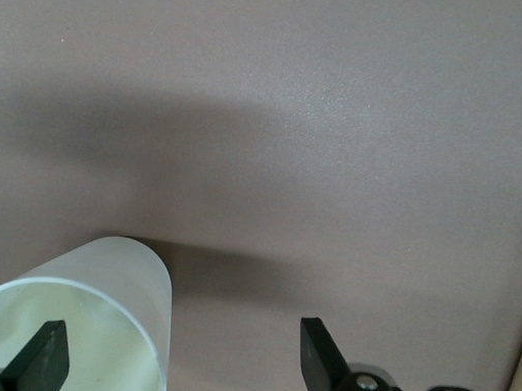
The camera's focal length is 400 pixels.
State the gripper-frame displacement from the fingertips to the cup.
left: 2 cm, up: 3 cm and back: 3 cm
